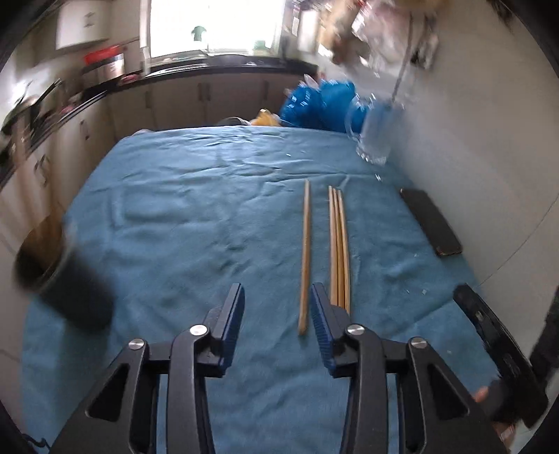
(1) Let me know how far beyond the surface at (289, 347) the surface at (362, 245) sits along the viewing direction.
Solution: 94 mm
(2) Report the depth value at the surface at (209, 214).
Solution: 277 mm
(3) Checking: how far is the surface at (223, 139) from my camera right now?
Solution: 426 mm
